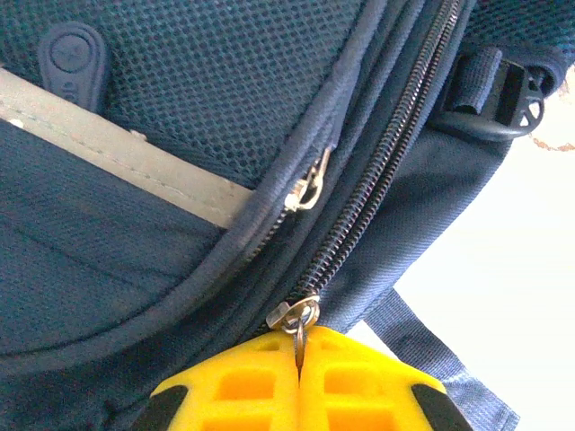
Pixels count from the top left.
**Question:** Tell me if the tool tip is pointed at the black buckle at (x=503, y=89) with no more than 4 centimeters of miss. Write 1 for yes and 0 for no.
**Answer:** 0

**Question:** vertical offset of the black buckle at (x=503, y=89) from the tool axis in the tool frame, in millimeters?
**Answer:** 59 millimeters up

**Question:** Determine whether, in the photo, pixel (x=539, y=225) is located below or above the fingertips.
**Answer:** above

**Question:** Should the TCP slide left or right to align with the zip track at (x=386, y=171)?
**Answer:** right

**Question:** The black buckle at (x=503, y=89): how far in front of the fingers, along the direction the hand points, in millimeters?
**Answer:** 63 millimeters

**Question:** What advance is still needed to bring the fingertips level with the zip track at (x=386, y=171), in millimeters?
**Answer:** 24 millimeters

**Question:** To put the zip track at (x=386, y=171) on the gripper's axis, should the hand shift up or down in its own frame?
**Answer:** up

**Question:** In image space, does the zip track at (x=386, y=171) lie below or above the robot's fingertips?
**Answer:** above

